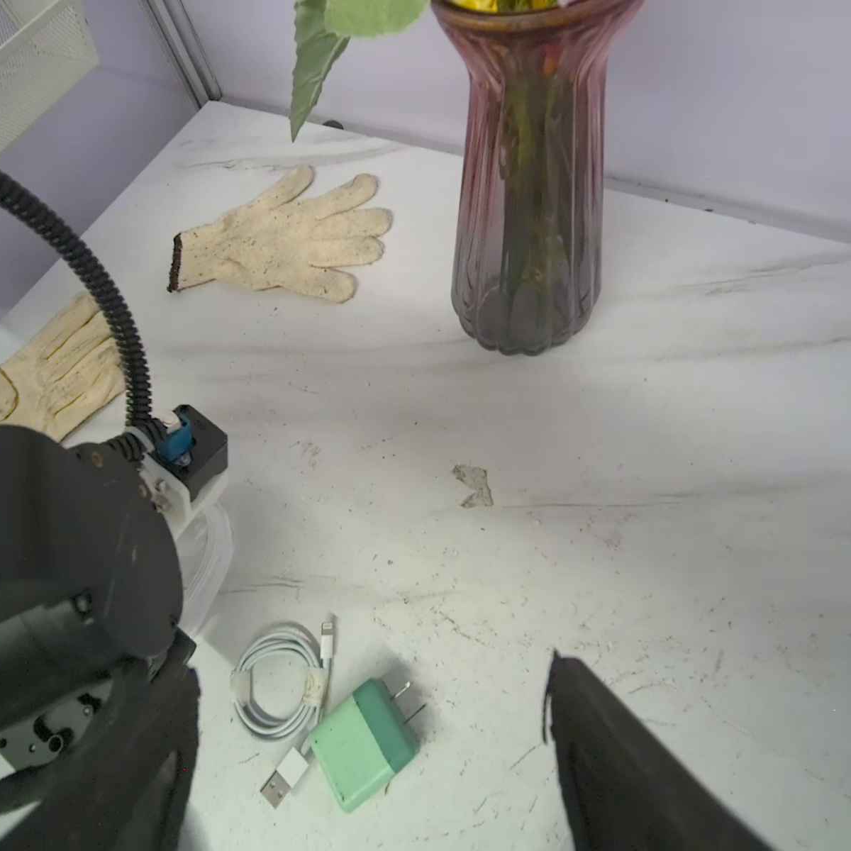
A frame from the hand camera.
**With a dark bar growing down from the image's top, would the vase at pixel (529, 225) stay uncovered longer than the green charger at pixel (364, 746)?
Options: yes | no**
no

**If a wipe transition reveals the image starting from the right edge, is the gripper revealed after or before the vase at pixel (529, 225)?
Options: after | before**
after

**Suppose the wrist-camera picture is spun 180 degrees. Of the green charger at pixel (364, 746) or the vase at pixel (529, 225), which ends up closer to the image's top?
Options: the vase | the green charger**
the green charger

